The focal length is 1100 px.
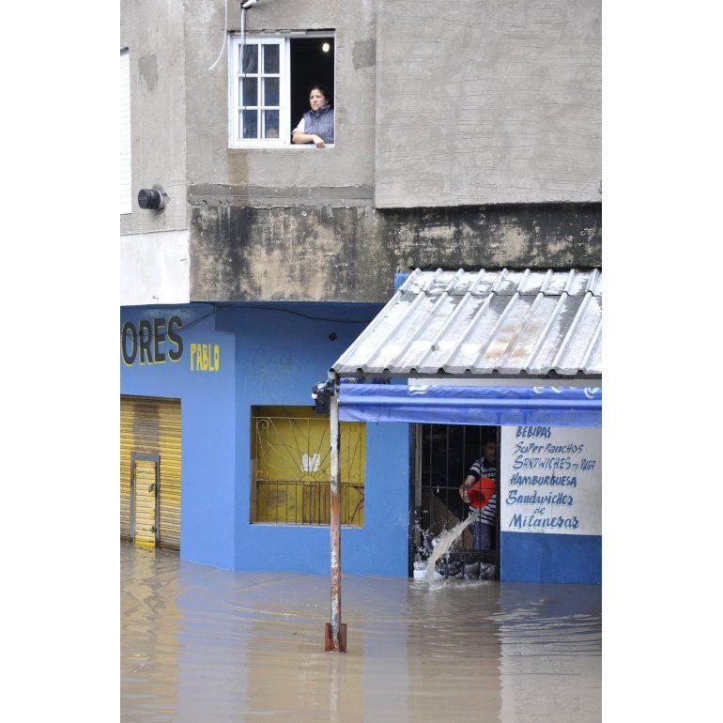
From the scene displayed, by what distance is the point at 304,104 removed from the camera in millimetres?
12484

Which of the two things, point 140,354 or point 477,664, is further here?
point 140,354

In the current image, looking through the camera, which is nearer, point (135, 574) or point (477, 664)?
point (477, 664)

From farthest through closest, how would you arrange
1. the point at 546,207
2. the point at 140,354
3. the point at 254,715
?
the point at 140,354 > the point at 546,207 > the point at 254,715

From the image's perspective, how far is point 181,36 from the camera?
12.0 metres

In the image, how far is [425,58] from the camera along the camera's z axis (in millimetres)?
11523

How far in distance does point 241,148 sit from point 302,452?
366cm

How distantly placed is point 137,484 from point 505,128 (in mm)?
6768

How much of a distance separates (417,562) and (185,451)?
127 inches

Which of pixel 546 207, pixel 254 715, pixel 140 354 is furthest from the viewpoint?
pixel 140 354

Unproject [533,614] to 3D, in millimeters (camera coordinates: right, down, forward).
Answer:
(1704, 2502, 10883)

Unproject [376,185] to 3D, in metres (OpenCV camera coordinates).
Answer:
(0.17, -1.88, 11.76)

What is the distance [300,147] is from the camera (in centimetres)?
1198

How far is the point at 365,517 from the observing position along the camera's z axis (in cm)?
1269

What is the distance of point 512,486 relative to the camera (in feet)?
39.3

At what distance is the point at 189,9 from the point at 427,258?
3.76m

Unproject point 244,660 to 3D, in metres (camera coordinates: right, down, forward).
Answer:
(-0.99, 2.52, 9.29)

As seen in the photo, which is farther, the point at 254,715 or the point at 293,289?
the point at 293,289

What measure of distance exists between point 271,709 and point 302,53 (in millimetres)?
7675

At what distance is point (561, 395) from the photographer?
8891 mm

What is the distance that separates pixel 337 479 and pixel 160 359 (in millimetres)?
5431

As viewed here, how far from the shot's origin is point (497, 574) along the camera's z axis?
12.4 meters

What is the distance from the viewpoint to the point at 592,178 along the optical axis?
1139 cm
